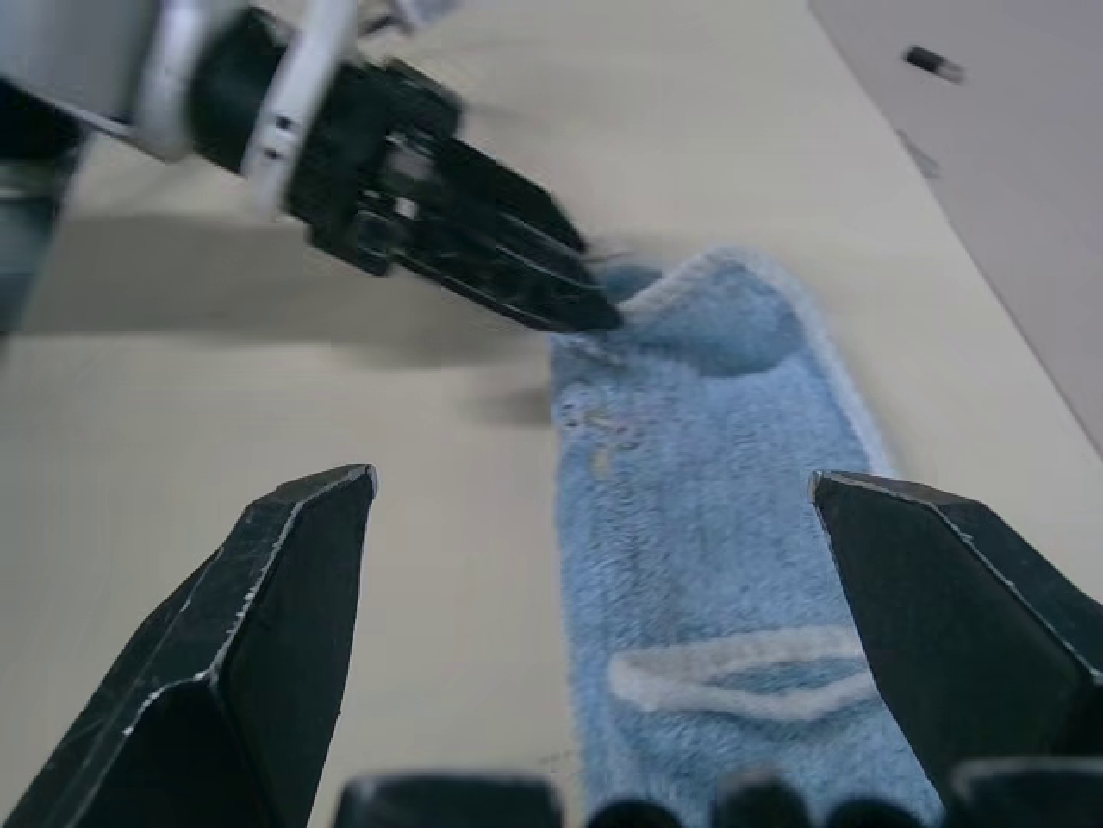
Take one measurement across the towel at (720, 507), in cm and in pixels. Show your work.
True size ≈ 17.0 cm
Endpoints: (685, 264), (758, 770)
Apparent size = √((758 - 685)² + (770 - 264)²) = 511 px
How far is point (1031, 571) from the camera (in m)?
0.065
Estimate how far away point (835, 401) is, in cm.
24.8
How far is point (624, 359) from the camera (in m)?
0.245
